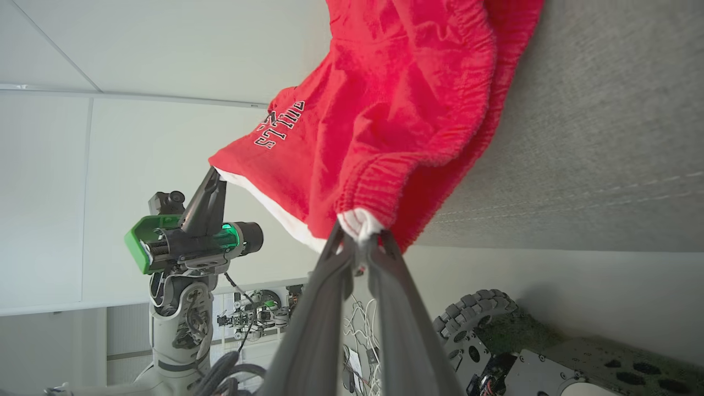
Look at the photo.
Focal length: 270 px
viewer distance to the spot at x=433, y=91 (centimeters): 12.7
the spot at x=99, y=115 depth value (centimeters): 106.6
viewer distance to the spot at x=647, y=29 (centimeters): 8.1
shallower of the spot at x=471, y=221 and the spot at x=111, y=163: spot at x=471, y=221
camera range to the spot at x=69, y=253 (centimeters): 104.2
